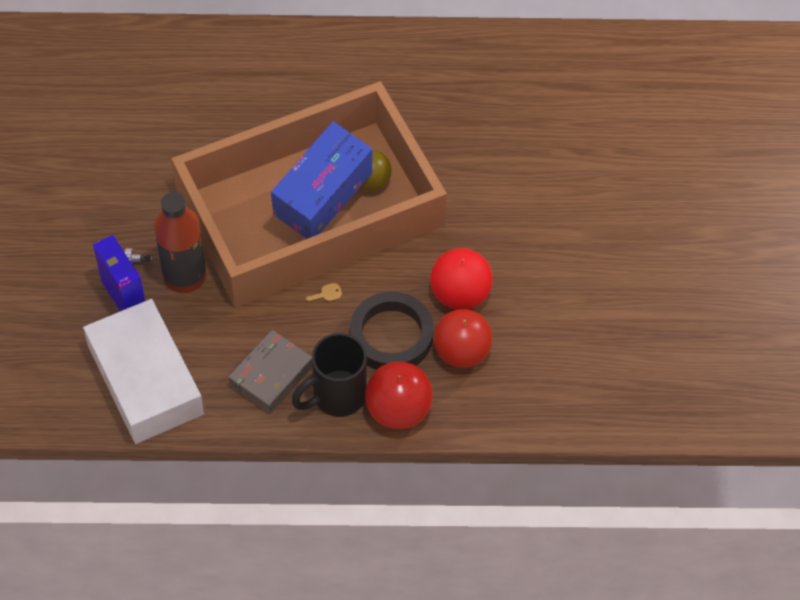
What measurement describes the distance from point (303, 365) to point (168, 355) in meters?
0.167

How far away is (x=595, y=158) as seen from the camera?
98.22 inches

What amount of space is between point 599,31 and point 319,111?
44.5cm

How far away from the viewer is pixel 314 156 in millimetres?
2339

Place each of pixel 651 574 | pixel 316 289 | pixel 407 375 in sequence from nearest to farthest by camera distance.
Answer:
pixel 651 574, pixel 407 375, pixel 316 289

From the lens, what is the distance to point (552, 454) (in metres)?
2.267

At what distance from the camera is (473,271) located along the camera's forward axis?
231.6 cm

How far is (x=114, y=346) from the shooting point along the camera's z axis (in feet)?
7.464

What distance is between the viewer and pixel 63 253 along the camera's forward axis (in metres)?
2.403

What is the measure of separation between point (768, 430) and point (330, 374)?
0.549 metres

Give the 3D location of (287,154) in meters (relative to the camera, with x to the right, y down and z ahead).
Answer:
(-0.151, -0.196, 2.481)

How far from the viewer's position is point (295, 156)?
8.152 ft

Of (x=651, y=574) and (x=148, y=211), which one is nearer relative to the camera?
(x=651, y=574)

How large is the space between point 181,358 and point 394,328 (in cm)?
27.8

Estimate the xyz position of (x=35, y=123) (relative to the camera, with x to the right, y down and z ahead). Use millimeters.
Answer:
(-496, -240, 2510)

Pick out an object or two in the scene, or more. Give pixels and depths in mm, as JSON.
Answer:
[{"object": "bottle", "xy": [179, 245], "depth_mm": 2278}]

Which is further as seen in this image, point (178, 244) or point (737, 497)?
point (737, 497)

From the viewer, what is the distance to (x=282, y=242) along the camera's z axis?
7.920 feet
